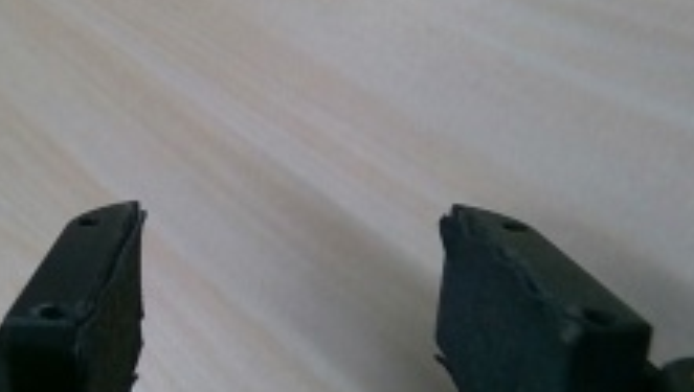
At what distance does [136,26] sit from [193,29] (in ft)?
0.066

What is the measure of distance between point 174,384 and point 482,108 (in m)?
0.092

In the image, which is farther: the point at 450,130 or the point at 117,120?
the point at 117,120

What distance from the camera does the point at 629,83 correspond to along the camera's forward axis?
14.9cm

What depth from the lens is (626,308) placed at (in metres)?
0.076

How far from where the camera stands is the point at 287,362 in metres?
0.146

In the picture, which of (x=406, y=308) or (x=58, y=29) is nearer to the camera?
(x=406, y=308)

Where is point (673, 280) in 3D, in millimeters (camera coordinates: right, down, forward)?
(57, 15, 134)

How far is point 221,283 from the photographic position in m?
0.157

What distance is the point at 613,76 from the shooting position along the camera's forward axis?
0.150 m

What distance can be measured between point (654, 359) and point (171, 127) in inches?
4.69

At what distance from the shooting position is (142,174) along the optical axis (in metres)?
0.174

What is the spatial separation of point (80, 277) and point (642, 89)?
0.118 meters

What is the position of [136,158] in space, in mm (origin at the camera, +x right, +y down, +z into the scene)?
(-56, -10, 176)

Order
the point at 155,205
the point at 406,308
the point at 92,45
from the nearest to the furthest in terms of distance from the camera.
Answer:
the point at 406,308, the point at 155,205, the point at 92,45

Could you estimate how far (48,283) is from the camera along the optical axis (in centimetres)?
7.5

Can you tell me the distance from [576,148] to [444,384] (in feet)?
0.177

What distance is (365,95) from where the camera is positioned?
164 millimetres

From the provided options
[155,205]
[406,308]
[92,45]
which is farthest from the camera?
[92,45]

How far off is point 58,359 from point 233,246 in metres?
0.094

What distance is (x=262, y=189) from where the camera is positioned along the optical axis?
16.2 centimetres

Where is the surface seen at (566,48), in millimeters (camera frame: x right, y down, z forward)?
(45, -31, 155)

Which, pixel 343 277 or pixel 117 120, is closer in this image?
pixel 343 277
